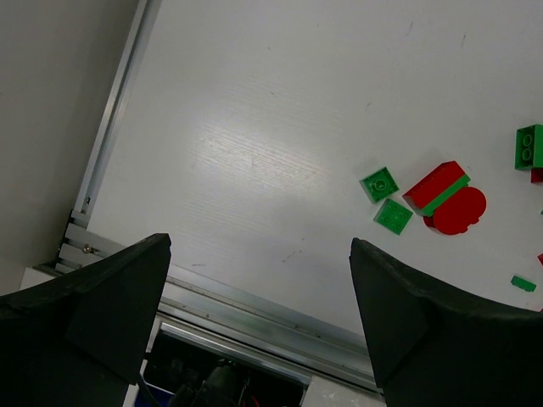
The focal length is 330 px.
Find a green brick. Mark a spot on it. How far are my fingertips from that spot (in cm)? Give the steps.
Where the fingertips would meet: at (257, 243), depth ~ 14.9 cm
Green brick: at (393, 215), depth ~ 39.0 cm
Forward = object depth - fingertip depth = 39.0 - 14.9 = 24.1 cm
Right of the fingertips ~ 14.9 cm
Down from the fingertips ~ -0.6 cm
Total distance = sqrt(forward**2 + right**2 + down**2) = sqrt(24.1**2 + 14.9**2 + (-0.6)**2) = 28.3 cm
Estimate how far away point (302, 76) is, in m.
0.411
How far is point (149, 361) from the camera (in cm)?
42.6
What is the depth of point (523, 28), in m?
0.390
